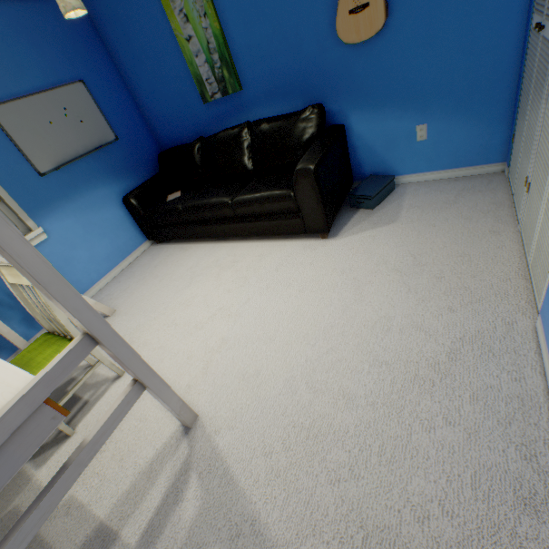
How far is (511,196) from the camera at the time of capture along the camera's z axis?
2219mm

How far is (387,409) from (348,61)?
265 centimetres

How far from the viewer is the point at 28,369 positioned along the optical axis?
5.51ft

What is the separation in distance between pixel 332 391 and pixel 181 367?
1034mm

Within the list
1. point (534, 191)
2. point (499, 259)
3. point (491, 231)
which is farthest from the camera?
point (491, 231)

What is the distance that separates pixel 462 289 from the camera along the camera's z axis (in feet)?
5.65

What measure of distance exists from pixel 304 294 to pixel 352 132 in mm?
1741

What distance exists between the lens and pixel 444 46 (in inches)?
85.2

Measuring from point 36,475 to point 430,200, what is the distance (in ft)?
11.1

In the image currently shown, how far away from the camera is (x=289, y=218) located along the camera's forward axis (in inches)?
100

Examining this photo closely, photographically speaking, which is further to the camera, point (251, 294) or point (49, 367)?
point (251, 294)

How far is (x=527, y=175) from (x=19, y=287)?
3.17 m

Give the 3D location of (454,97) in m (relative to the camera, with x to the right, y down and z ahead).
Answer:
(1.42, -1.40, 2.33)

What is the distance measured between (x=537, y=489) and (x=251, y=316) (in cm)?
160

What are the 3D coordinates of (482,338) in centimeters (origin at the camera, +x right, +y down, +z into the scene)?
(103, 32, 146)

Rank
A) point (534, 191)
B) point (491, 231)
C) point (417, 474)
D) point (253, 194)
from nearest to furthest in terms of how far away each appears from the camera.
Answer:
1. point (417, 474)
2. point (534, 191)
3. point (491, 231)
4. point (253, 194)

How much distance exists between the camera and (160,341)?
2.23m

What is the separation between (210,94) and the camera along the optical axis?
3.10 m

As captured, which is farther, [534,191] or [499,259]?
[499,259]

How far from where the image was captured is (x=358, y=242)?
7.87 feet

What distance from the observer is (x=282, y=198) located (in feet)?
8.03

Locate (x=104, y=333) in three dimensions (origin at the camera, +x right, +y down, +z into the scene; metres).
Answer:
(-0.68, 0.24, 1.16)

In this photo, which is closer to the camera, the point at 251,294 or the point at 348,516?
the point at 348,516
